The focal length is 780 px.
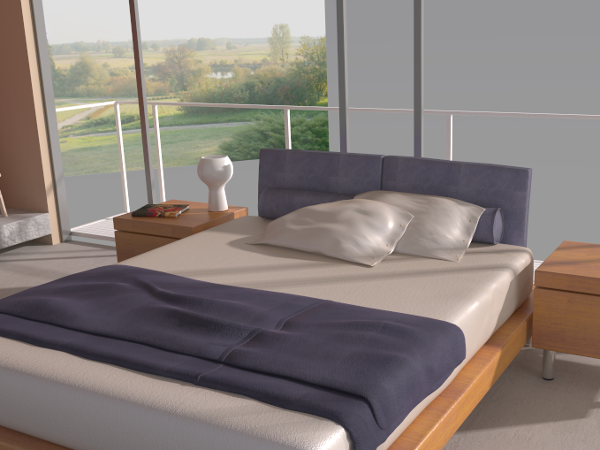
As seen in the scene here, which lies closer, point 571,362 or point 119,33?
point 571,362

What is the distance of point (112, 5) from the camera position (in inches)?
879

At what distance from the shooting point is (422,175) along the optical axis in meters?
4.29

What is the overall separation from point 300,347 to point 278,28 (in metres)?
22.2

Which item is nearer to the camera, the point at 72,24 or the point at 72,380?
the point at 72,380

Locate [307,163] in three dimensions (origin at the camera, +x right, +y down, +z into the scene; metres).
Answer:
(0.04, -0.36, 4.67)

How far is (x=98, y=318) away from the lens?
3.11m

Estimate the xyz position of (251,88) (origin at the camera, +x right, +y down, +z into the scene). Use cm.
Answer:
(-147, -414, 2409)

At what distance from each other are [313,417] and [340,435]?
0.10 meters

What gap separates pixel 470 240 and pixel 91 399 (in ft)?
6.84

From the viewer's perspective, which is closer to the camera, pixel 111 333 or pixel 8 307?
pixel 111 333

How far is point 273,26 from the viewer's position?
23888mm

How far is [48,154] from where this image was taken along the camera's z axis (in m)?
6.42

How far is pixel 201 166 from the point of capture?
16.0 ft

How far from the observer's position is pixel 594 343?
349cm

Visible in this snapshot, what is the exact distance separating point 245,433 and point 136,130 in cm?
2178

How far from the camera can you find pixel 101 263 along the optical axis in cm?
598

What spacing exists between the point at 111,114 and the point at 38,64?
56.2 feet

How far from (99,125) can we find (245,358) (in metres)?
21.3

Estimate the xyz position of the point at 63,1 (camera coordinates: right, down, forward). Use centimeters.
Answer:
(-643, -608, 2190)

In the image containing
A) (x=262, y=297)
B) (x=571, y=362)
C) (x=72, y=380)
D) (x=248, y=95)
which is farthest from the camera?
(x=248, y=95)

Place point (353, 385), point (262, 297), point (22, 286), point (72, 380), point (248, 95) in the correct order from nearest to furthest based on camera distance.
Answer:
point (353, 385), point (72, 380), point (262, 297), point (22, 286), point (248, 95)

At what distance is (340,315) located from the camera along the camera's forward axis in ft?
9.98
